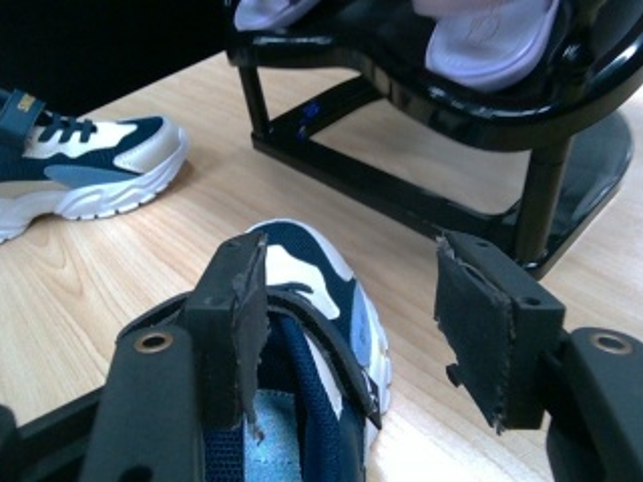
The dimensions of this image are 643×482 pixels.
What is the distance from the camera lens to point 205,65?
0.573 m

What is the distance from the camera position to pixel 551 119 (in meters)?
0.182

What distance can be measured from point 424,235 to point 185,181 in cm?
21.1

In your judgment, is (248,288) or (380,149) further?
(380,149)

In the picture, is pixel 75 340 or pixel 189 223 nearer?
pixel 75 340

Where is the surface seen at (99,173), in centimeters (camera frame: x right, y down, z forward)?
(-17.3, -5.2, 33.6)

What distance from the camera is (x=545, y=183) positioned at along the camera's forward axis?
209 millimetres

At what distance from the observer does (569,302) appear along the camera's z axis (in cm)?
23.4

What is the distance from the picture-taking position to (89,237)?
1.107 ft

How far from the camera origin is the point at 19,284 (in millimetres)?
309

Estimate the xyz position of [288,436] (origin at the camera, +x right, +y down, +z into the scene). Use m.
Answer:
(-0.012, 0.071, 0.157)

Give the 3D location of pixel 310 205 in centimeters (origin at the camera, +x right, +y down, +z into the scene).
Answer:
(-0.8, -2.6, 32.6)

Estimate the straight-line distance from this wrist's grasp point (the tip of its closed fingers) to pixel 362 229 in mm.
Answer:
188

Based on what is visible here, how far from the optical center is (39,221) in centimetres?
36.3

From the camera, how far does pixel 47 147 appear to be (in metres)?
0.321

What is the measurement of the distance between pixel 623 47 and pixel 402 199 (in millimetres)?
147

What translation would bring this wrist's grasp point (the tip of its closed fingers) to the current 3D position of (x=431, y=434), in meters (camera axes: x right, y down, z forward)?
(0.042, 0.080, 0.082)

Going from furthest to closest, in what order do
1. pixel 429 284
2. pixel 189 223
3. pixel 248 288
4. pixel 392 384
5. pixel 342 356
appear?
pixel 189 223 > pixel 429 284 > pixel 392 384 > pixel 342 356 > pixel 248 288

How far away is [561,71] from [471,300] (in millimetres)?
139

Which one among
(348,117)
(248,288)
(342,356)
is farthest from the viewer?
(348,117)

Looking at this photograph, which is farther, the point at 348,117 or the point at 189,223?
the point at 348,117

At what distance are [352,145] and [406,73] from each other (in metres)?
0.158

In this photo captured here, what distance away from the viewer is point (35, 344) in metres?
0.266

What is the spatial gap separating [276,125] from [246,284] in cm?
33.6

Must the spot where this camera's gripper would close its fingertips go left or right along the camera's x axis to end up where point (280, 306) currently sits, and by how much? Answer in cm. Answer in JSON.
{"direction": "left", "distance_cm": 2.0}

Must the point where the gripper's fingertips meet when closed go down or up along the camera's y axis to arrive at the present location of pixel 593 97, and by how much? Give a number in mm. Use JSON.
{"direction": "up", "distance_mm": 65}

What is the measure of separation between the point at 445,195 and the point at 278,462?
0.220m
